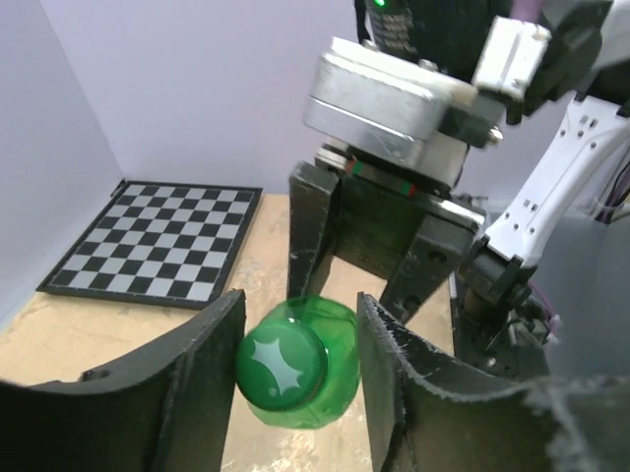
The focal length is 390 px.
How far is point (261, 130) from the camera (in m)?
0.76
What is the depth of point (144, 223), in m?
0.75
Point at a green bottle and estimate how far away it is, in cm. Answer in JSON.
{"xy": [298, 373], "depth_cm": 12.5}
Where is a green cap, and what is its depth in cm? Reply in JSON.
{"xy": [281, 356], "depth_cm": 12.6}
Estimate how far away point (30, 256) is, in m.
0.68
